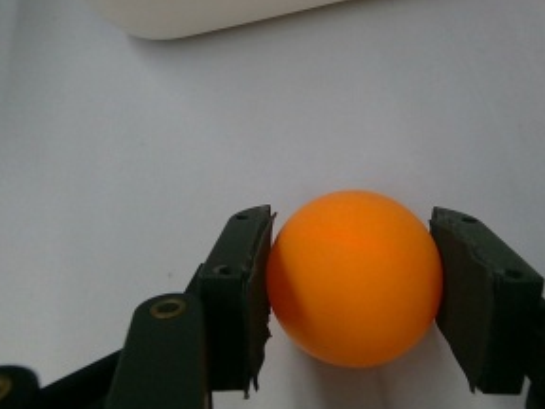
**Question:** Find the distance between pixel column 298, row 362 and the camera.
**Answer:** 0.115 metres.

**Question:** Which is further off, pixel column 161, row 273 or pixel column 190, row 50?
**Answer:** Pixel column 190, row 50.

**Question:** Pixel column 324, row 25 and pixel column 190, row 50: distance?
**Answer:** 0.054 metres.

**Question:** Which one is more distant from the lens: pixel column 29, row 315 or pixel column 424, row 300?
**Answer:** Pixel column 29, row 315.

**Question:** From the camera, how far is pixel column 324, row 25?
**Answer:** 0.161 metres.

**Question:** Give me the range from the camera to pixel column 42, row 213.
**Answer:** 0.150 metres.

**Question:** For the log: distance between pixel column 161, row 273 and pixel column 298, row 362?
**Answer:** 0.051 metres.

